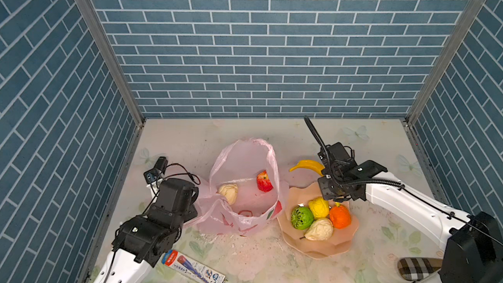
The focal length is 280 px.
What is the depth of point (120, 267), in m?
0.461
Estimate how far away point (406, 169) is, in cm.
108.5
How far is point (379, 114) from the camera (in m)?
1.267
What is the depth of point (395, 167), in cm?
109.3
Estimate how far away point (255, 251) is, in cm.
87.7
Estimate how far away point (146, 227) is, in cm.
50.5
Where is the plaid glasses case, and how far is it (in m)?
(410, 268), 0.811 m
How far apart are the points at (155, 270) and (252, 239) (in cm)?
29.8
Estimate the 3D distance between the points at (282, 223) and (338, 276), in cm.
22.1
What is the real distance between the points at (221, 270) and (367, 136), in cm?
77.0
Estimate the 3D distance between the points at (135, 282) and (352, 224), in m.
0.629
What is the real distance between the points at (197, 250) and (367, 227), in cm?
54.7
